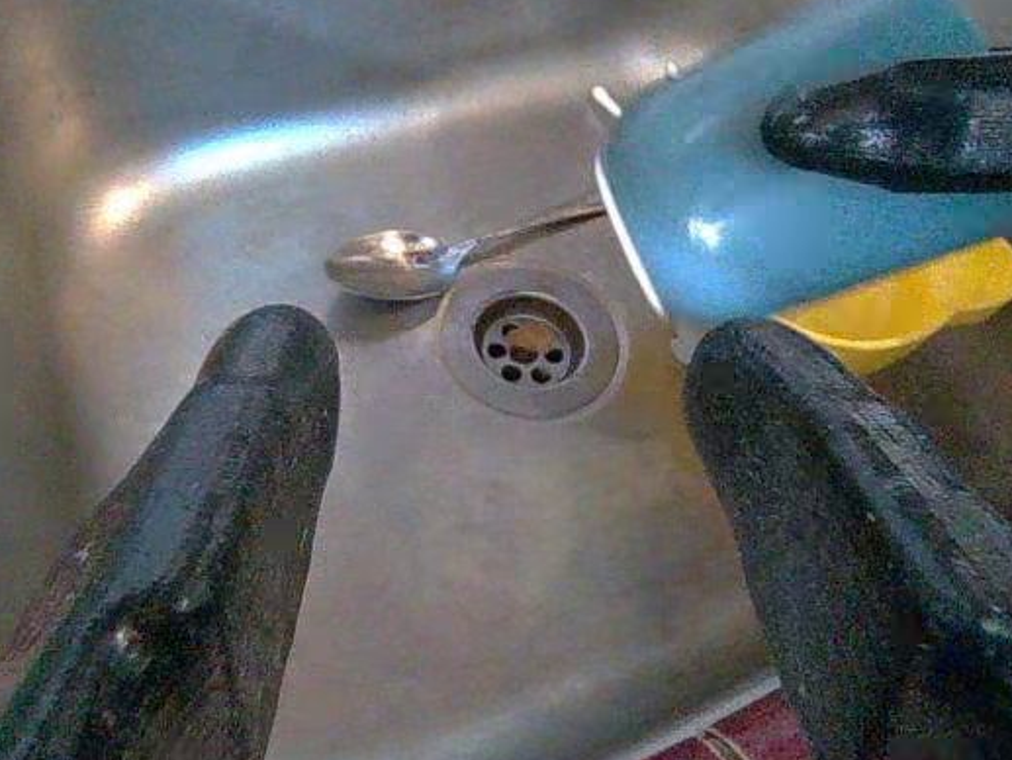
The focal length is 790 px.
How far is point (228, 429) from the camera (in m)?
0.074
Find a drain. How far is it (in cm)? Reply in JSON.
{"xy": [527, 337], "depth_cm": 36.9}
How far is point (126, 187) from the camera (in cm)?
34.0
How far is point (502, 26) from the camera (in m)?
0.402
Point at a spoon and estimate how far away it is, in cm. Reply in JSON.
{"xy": [398, 265], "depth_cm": 35.9}
